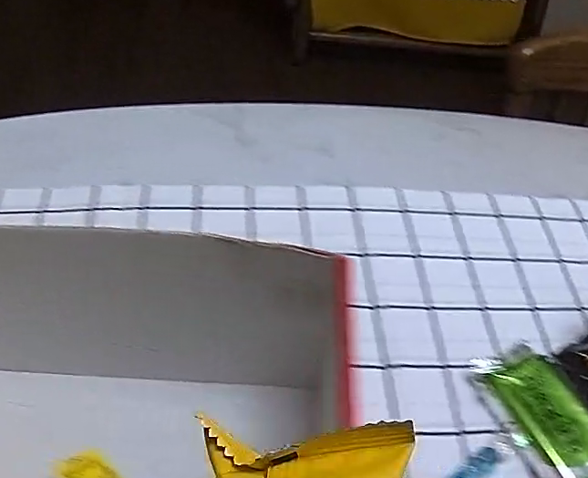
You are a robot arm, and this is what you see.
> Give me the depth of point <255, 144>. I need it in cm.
55.2
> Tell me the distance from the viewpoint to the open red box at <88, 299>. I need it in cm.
33.5
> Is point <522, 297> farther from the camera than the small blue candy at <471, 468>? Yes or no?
Yes.
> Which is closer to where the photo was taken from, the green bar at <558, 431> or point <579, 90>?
green bar at <558, 431>
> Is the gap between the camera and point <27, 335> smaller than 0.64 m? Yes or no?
Yes.
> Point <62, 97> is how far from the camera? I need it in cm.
188.8
